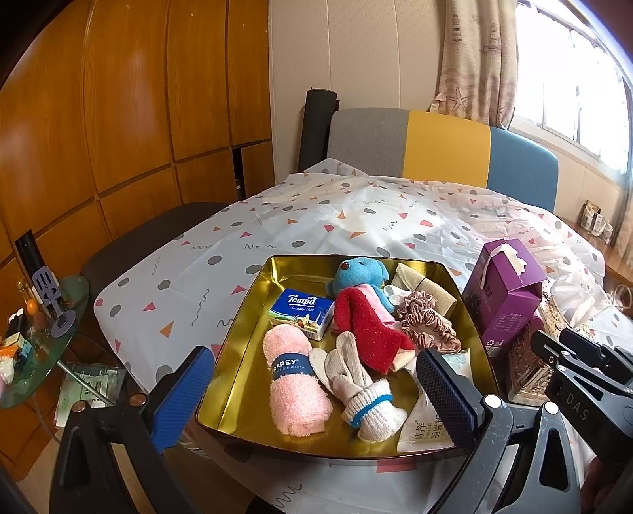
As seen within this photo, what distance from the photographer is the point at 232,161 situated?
45.45 inches

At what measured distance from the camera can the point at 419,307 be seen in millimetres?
272

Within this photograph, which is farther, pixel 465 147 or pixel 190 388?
pixel 465 147

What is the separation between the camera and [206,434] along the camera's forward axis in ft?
0.639

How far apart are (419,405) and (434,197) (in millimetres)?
810

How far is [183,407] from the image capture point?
73 mm

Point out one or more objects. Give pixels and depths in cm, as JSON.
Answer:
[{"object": "Tempo tissue pack", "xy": [303, 312], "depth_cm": 29.3}, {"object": "rolled pink dishcloth", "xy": [295, 386], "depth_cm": 20.4}, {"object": "table", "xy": [178, 269], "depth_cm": 44.8}, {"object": "gold tin tray", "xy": [253, 316], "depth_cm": 31.0}, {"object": "brown satin scrunchie", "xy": [427, 324], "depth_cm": 24.2}, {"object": "torn purple carton", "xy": [508, 293], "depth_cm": 18.8}]

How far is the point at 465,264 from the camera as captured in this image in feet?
1.408

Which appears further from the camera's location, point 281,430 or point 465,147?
point 465,147

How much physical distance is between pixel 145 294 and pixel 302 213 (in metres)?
0.408

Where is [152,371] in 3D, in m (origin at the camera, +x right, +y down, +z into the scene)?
(-0.215, 0.126, 0.251)

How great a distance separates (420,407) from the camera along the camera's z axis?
0.598 feet

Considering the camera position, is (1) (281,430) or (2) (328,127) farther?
(2) (328,127)

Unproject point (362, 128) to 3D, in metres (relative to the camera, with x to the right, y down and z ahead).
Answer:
(0.219, -0.672, 0.946)

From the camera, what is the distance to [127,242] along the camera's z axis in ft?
1.950

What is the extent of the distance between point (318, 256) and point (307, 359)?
0.177m

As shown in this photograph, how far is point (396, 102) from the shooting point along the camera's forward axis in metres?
0.971

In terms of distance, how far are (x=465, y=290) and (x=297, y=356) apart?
25.3 cm
